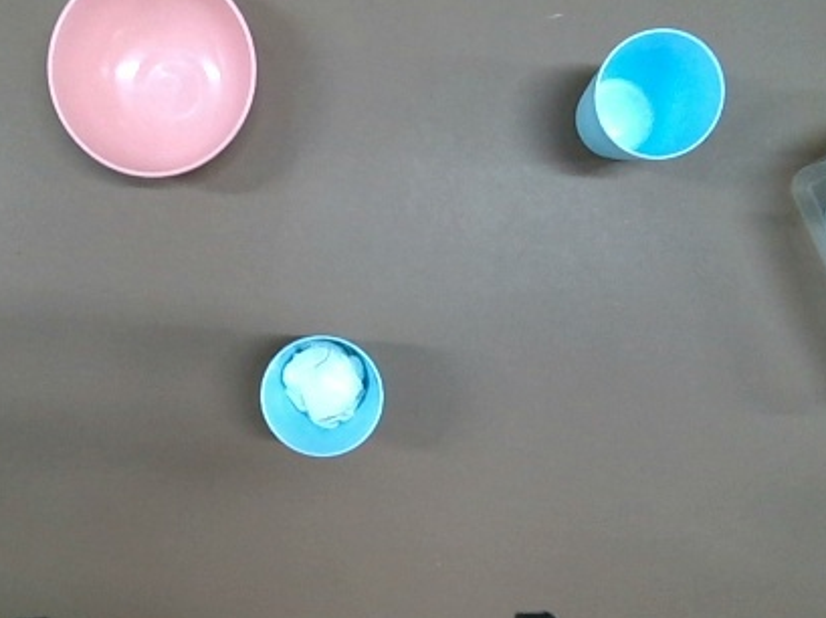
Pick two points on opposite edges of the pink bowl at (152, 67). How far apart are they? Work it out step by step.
True size: about 13.3 cm
Edge pixels: (47, 68), (255, 68)
Apparent size = 255 - 47 = 208 px
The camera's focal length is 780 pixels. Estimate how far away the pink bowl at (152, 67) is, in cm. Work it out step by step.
Depth = focal length * true size / apparent size = 780 * 13.3 / 208 = 49.9 cm
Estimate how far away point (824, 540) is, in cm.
56.5
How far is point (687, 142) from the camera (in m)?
0.473
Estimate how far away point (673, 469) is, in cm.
56.3
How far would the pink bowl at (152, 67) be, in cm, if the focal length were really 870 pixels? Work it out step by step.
Depth = focal length * true size / apparent size = 870 * 13.3 / 208 = 55.6 cm
